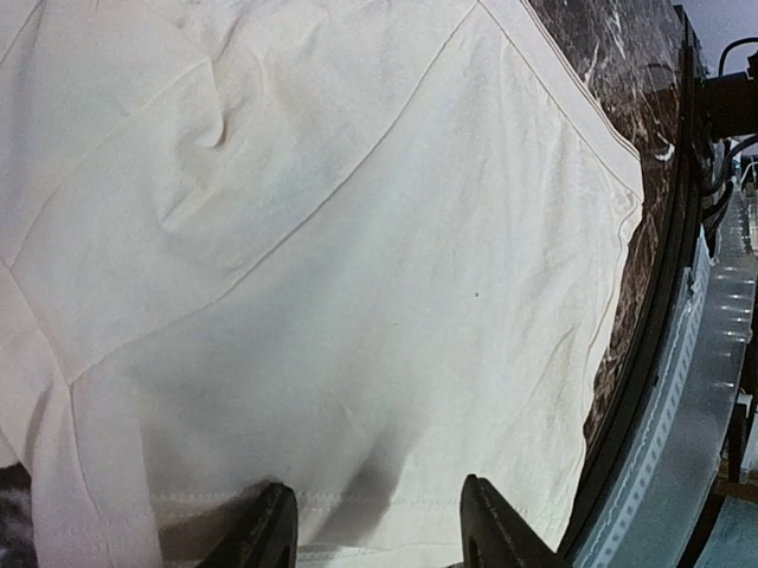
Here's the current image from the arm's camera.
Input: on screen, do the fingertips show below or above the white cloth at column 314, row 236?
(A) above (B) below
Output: (B)
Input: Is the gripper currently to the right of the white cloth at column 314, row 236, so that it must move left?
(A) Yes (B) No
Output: (A)
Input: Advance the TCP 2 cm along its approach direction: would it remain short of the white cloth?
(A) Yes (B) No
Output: (A)
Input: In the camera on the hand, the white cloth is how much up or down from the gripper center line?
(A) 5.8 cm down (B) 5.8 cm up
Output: (B)
